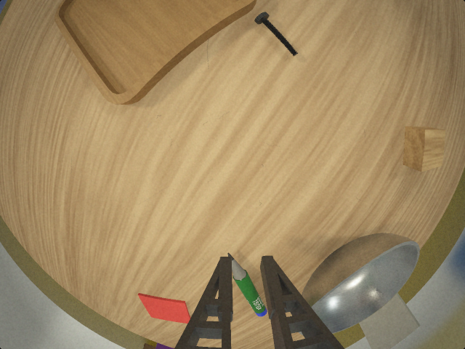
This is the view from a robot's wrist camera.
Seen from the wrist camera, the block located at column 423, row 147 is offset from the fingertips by 14.3 centimetres right.
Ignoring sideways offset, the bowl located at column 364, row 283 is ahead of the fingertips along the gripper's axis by 1.6 centimetres.
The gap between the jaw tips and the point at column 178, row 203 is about 6.0 centimetres.
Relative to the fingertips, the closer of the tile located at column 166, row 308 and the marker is the marker.
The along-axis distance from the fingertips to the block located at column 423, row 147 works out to 1.5 centimetres.
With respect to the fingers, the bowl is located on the right.
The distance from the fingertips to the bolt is 13.8 centimetres.
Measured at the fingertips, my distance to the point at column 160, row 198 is 7.1 centimetres.
